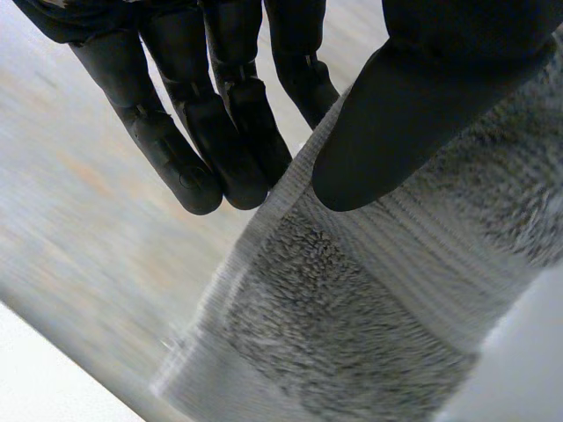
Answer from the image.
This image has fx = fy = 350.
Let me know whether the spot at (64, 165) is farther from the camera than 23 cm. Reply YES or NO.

YES

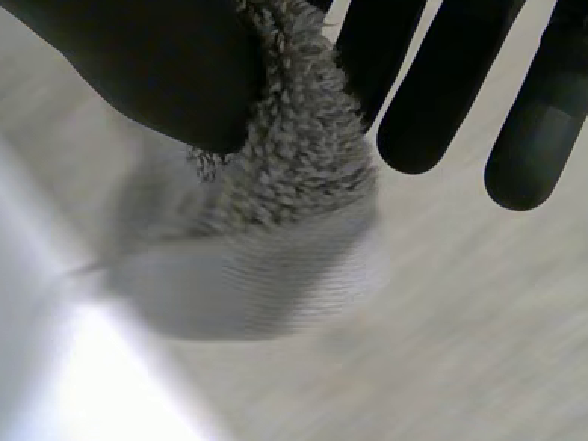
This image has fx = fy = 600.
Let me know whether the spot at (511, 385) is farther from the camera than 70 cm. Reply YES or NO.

NO

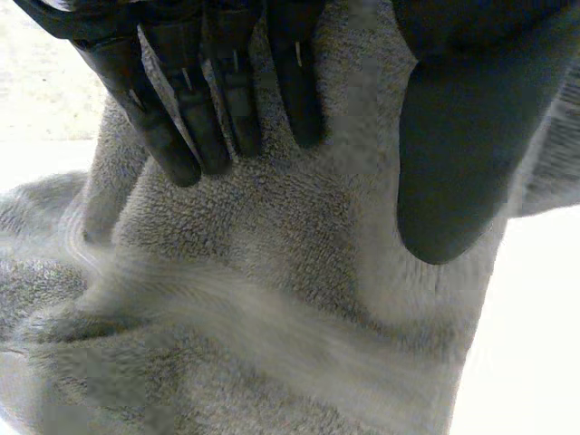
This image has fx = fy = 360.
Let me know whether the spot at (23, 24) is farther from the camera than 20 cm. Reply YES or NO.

YES

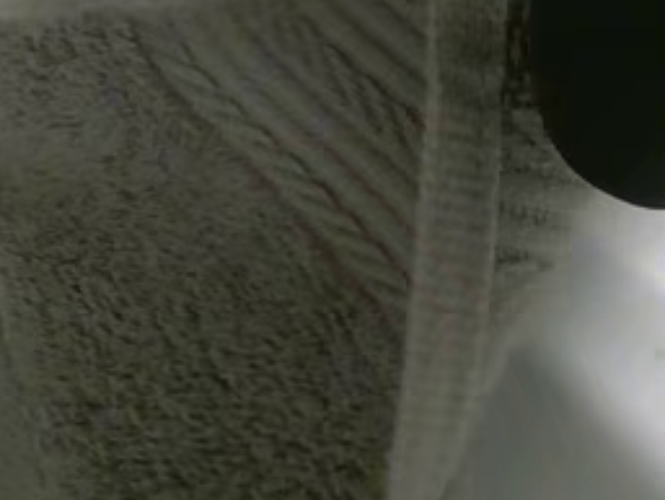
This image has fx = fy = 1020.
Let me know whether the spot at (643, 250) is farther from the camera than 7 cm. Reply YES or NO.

YES

